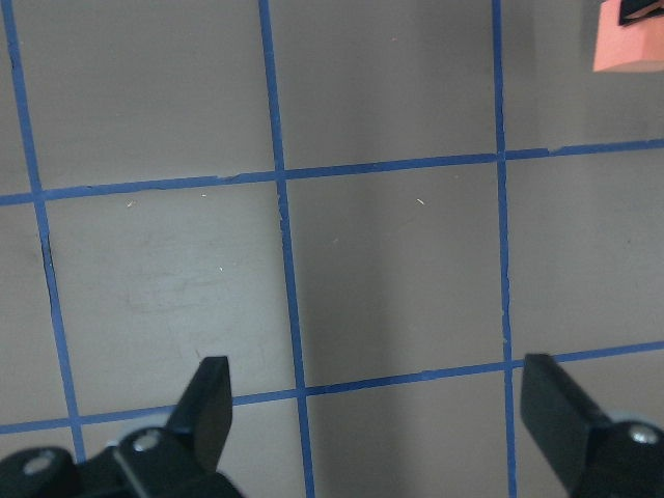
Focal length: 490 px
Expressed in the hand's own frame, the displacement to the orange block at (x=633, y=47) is 19.3 cm right, 14.0 cm up and 22.3 cm forward.
